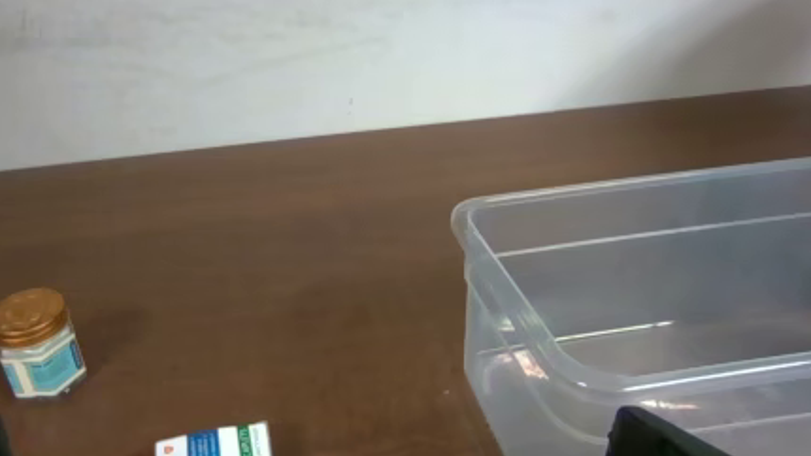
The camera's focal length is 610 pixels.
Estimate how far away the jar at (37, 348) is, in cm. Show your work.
Actual size ≈ 5.9 cm
Edge pixels: (21, 293), (51, 396)
Size in the image = √((51 − 21)² + (396 − 293)²) = 107 px
Distance = focal length × actual size / size in the image = 610 × 5.9 / 107 = 33.6 cm
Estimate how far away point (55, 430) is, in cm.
31.7
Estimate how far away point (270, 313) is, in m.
0.391
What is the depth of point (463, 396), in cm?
32.3
